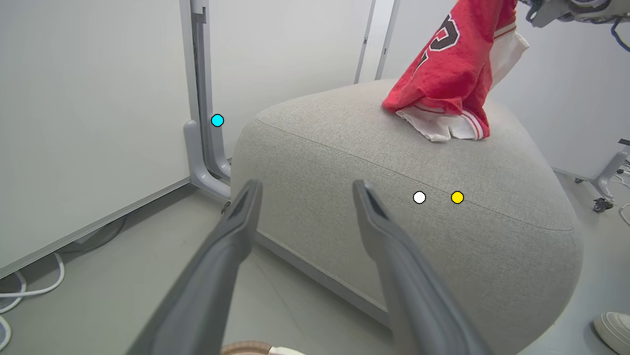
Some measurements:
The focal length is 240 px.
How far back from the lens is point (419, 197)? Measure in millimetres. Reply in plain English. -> I'd estimate 306 mm.
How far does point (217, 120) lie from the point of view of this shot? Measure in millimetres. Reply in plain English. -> Maybe 699 mm.
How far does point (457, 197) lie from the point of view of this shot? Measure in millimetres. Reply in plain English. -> 293 mm or so.
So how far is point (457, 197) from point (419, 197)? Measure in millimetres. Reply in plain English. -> Somewhere around 45 mm.
